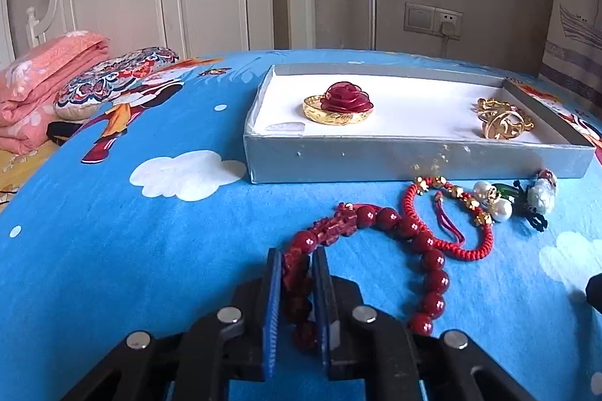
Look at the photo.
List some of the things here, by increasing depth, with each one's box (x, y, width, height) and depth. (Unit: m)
- red braided bracelet: [282, 178, 211, 172], 0.148 m
- silver cardboard box: [243, 64, 351, 119], 0.167 m
- gold ring: [303, 95, 70, 31], 0.243 m
- colorful patterned pillow: [55, 47, 123, 74], 0.548 m
- wall power socket: [404, 2, 59, 38], 0.703 m

